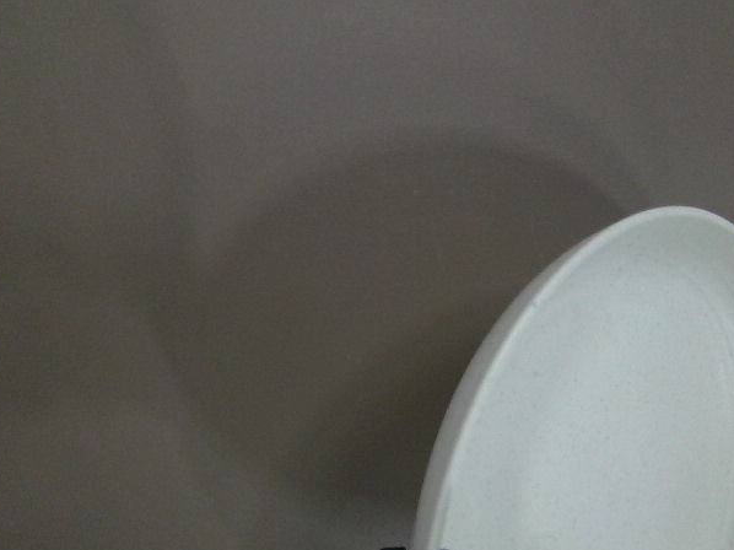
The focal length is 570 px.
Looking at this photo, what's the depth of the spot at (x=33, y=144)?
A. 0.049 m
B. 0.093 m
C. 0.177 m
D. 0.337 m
C. 0.177 m
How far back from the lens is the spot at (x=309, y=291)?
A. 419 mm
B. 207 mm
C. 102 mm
B. 207 mm
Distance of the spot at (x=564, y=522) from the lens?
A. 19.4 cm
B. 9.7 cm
A. 19.4 cm
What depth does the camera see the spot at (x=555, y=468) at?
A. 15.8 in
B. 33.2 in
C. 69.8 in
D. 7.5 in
D. 7.5 in
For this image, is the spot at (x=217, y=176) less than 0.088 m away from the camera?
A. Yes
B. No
B. No
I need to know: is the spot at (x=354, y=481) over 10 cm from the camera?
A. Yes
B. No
A. Yes
